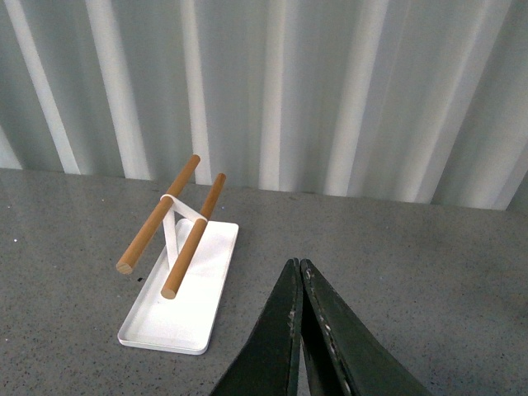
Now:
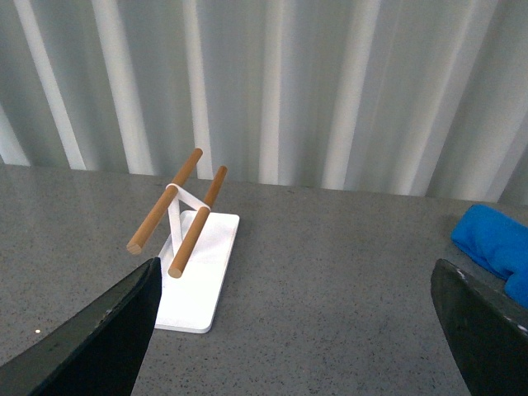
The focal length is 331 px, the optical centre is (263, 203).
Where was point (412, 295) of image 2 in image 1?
[419, 312]
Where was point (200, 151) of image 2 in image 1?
[198, 157]
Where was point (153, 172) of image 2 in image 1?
[149, 177]
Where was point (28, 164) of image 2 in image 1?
[20, 168]
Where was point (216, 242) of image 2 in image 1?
[214, 253]
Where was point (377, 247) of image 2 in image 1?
[382, 258]
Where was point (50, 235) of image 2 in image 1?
[40, 245]
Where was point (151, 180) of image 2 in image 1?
[147, 185]
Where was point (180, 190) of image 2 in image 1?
[175, 201]
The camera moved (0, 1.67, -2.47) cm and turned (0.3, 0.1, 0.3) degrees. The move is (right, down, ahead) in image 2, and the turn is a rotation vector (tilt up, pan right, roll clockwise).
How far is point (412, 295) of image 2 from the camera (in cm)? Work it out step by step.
Same point in image 1: (419, 312)
Lens distortion: small
Corrected for the turn = (419, 312) rotated by (-0.3, -0.1, -0.3) degrees = (419, 313)
Disparity in y = 313 - 295 = 18 px
Pixels from centre = 313 - 203 = 110 px
Depth = (focal length * move down - pixels from centre * move ahead) / disparity = (331 * 1.67 - 110 * (-2.47)) / 18 = (552.77 - (-271.7)) / 18 = 824.47 / 18 = 45.8 cm
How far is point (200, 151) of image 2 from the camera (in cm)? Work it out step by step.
Same point in image 1: (198, 157)
Lens distortion: small
Corrected for the turn = (198, 157) rotated by (-0.3, -0.1, -0.3) degrees = (197, 159)
Disparity in y = 159 - 151 = 8 px, too small to triangulate
Estimated depth: about 50.3 cm
